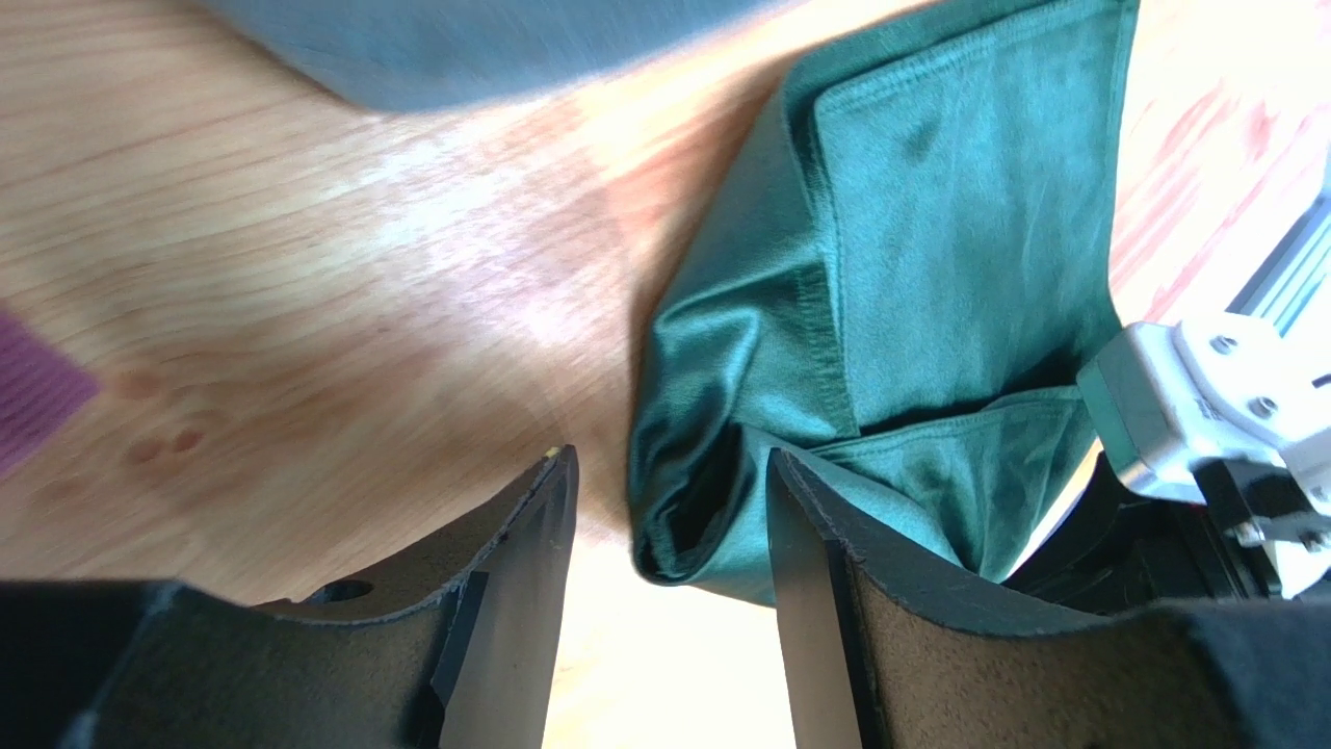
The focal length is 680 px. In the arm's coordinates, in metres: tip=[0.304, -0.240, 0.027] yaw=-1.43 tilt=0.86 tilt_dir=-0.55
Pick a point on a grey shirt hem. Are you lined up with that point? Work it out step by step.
Grey shirt hem: at (469, 47)
Going straight down, the gripper lands at: (621, 440)
Offset right in the image ≈ -0.035 m
Offset up in the image ≈ 0.084 m
Image right, in the arm's axes = (cos(yaw), sin(yaw)) = (cos(-1.43), sin(-1.43)) = (0.140, -0.990)
Image up, in the arm's axes = (-sin(yaw), cos(yaw)) = (0.990, 0.140)
Move = offset right · image right + offset up · image up = -0.035 · (0.140, -0.990) + 0.084 · (0.990, 0.140) = (0.078, 0.046) m
Goal = tip + move = (0.304, -0.240) + (0.078, 0.046) = (0.382, -0.194) m
Length of the move = √(0.078² + 0.046²) = 0.091 m
Lined up (within 0.02 m)? 0.091 ≥ 0.02, so no
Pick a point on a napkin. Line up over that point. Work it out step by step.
Napkin: at (938, 234)
Going straight down, the gripper lands at: (621, 440)
Offset right in the image ≈ 0.124 m
Offset up in the image ≈ 0.048 m
Image right, in the arm's axes = (cos(yaw), sin(yaw)) = (cos(-1.43), sin(-1.43)) = (0.140, -0.990)
Image up, in the arm's axes = (-sin(yaw), cos(yaw)) = (0.990, 0.140)
Move = offset right · image right + offset up · image up = 0.124 · (0.140, -0.990) + 0.048 · (0.990, 0.140) = (0.065, -0.116) m
Goal = tip + move = (0.304, -0.240) + (0.065, -0.116) = (0.369, -0.356) m
Length of the move = √(0.065² + (-0.116)²) = 0.133 m
Lined up before the move (within 0.02 m)? 0.133 ≥ 0.02, so no
